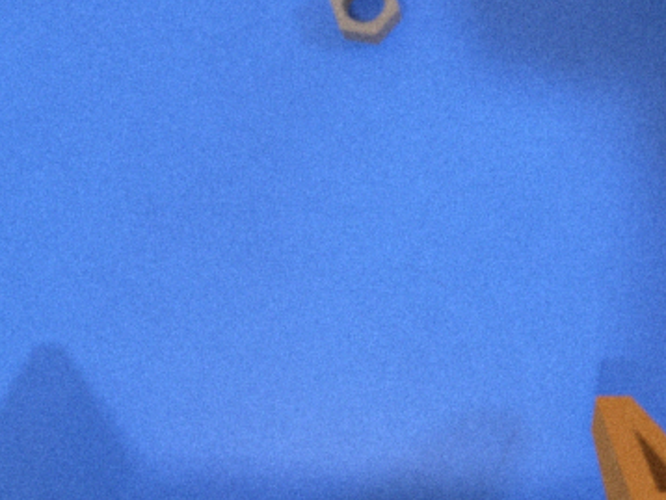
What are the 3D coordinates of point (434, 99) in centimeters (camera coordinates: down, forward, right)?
(-2.3, 14.5, 1.6)

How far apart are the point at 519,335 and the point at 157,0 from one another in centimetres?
7.9

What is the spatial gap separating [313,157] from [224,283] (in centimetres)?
2.4

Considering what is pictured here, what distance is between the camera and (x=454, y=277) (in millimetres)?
141

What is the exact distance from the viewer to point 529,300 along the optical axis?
139 millimetres

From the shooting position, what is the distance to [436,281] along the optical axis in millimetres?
141

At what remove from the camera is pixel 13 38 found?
158 millimetres

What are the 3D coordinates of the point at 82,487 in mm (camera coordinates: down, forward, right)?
(37, 147, -39)

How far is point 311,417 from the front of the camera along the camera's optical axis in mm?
142

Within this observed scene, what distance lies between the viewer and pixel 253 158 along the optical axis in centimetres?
14.8

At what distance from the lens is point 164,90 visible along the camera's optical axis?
0.499 ft

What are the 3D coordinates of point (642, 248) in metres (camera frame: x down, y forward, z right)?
(0.000, 0.137, 0.046)

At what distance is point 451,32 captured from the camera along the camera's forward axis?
5.72 inches

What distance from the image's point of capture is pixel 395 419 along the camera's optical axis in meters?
0.140
